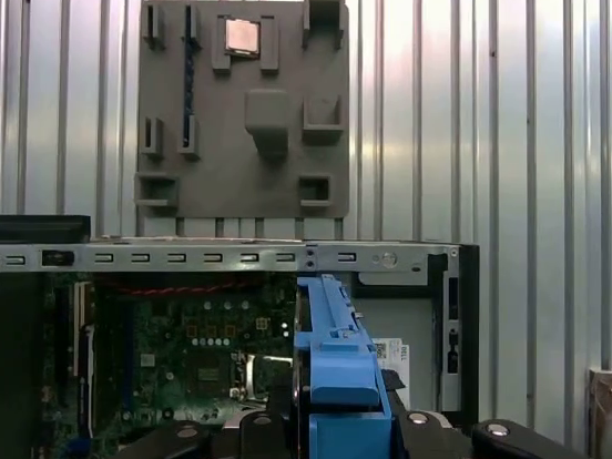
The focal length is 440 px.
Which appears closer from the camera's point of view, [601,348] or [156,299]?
[156,299]

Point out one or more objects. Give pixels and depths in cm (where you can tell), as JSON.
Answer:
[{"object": "chip", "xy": [242, 34], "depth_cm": 42.5}, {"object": "rail", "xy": [334, 371], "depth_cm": 12.3}, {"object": "motherboard", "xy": [190, 361], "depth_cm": 41.9}, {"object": "tray", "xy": [242, 116]}]

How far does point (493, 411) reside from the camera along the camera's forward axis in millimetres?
451

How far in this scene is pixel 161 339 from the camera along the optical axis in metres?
0.42

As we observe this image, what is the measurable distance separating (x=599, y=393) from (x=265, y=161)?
1.351 ft

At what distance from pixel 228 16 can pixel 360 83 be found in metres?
0.15

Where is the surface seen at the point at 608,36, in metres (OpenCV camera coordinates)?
(0.319, -0.204, 0.457)

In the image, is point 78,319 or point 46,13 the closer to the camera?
point 78,319

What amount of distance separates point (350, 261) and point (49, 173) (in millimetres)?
337

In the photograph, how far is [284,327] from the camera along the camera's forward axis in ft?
1.38

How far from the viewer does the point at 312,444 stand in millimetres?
116

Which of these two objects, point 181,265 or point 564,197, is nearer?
point 181,265

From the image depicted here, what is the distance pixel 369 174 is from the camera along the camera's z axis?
0.45 m

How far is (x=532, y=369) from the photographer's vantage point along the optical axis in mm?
453

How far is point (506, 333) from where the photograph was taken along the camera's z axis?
452 mm

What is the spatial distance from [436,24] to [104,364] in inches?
17.77

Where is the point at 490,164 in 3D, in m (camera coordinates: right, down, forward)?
(0.190, -0.067, 0.452)

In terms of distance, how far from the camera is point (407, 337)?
286 millimetres
